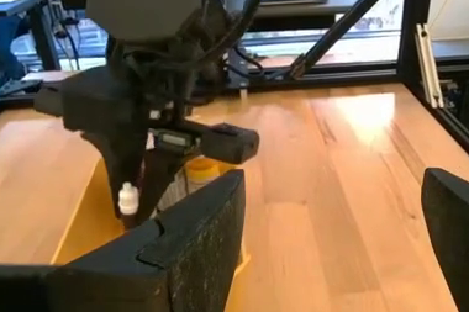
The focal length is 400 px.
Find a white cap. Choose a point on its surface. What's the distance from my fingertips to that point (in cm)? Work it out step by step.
Where the fingertips would meet: at (323, 185), depth ≈ 11.0 cm
White cap: at (127, 194), depth ≈ 31.0 cm
Forward = object depth - fingertip depth = 31.0 - 11.0 = 20.0 cm
Right of the fingertips ≈ -13.4 cm
Down from the fingertips ≈ 4.2 cm
Total distance = √(forward² + right² + down²) = √(20.0² + (-13.4)² + 4.2²) = 24.4 cm
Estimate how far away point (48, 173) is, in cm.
51.6
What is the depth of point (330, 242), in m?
0.418
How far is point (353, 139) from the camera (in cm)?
59.3
